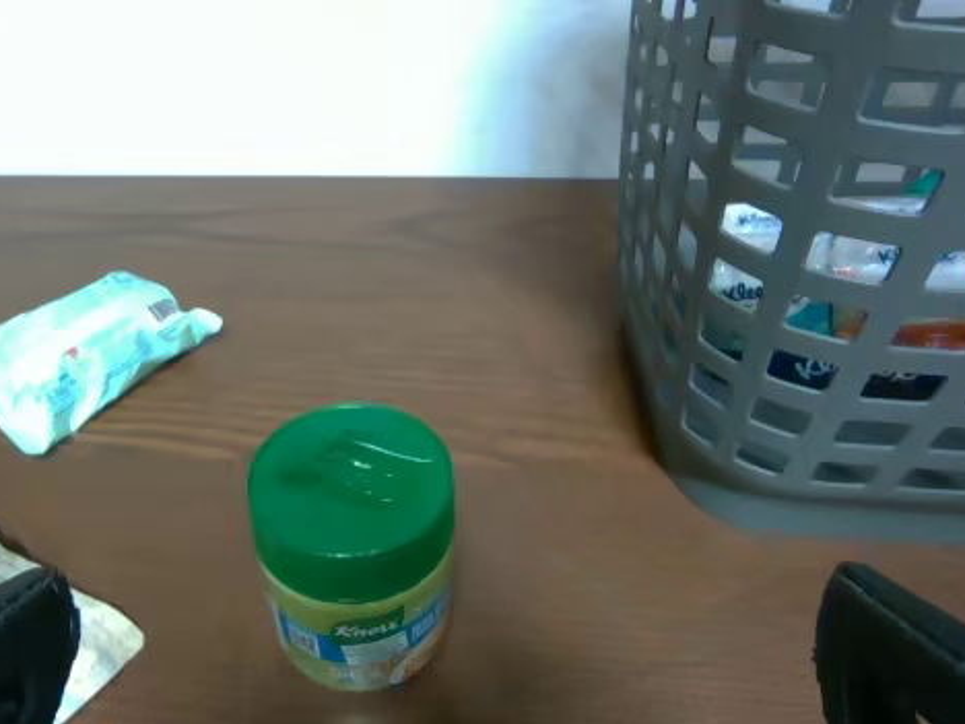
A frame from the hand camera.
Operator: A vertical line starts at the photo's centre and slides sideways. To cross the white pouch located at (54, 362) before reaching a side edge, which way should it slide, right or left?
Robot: Left.
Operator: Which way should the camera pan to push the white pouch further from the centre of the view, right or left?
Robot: Right.
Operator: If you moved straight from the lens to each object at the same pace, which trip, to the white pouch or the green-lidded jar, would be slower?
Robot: The white pouch.
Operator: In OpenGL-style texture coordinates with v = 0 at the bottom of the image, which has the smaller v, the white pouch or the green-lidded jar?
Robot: The green-lidded jar.
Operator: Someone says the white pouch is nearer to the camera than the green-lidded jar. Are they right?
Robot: No.
